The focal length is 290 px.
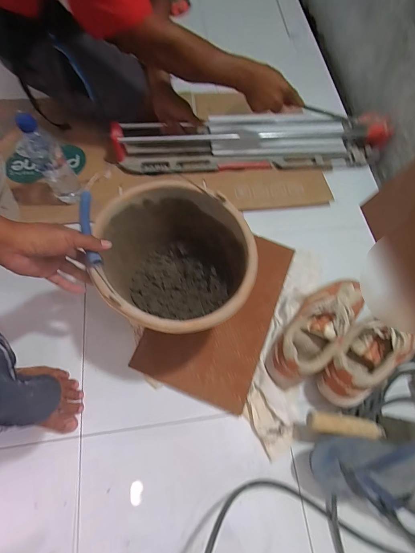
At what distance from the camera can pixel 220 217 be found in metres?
0.54

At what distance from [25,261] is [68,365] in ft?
0.95

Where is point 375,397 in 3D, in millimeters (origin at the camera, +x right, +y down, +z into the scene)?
(343, 249, 593)

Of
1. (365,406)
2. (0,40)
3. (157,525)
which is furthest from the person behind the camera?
(0,40)

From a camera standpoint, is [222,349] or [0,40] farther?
[0,40]

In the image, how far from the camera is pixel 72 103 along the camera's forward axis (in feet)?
2.59

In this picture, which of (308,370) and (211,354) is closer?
(308,370)

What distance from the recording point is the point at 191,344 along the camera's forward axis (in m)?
0.61

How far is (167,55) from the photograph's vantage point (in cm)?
70.9

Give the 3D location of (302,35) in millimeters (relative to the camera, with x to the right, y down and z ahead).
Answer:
(370, -935, 1123)

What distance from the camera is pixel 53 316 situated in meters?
0.64

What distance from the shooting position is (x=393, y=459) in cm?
49.1

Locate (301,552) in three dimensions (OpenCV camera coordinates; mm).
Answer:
(164, 482, 506)

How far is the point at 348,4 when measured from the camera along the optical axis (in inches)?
37.84

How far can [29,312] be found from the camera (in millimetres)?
641

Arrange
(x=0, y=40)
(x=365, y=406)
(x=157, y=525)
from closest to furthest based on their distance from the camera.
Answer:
(x=157, y=525)
(x=365, y=406)
(x=0, y=40)

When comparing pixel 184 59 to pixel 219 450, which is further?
pixel 184 59

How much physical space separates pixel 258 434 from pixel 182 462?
15.5 centimetres

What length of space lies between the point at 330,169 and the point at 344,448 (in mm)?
689

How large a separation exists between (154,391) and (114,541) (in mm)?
249

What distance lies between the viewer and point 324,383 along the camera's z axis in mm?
559

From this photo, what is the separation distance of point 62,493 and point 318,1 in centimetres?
166.8

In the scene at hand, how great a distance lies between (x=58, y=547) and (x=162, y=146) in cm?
88.2
